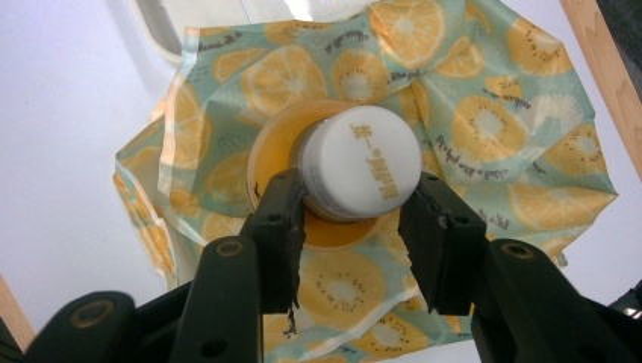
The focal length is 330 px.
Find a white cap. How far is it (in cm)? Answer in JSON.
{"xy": [359, 158], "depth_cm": 8.6}
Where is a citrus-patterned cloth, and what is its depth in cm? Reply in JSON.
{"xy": [448, 61], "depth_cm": 22.8}
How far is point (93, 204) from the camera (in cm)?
21.9
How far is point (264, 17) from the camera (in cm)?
24.7
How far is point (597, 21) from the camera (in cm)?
34.9
